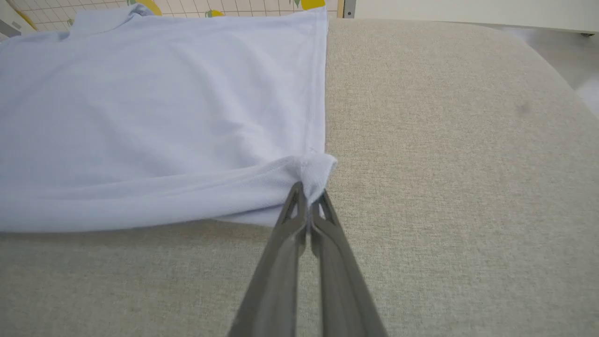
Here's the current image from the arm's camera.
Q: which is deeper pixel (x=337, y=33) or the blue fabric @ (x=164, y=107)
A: Pixel (x=337, y=33)
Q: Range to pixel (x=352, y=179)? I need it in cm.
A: 18.1 centimetres
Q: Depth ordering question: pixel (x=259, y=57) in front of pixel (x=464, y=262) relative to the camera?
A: No
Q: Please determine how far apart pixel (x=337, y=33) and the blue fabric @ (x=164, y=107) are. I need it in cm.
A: 23.8 centimetres
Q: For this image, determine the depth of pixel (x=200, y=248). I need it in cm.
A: 15.9 centimetres
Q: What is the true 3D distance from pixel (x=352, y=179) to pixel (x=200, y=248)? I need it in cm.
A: 12.1 centimetres
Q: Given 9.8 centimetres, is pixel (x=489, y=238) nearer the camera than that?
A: No
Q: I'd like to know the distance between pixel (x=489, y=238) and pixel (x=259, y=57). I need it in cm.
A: 27.5 centimetres
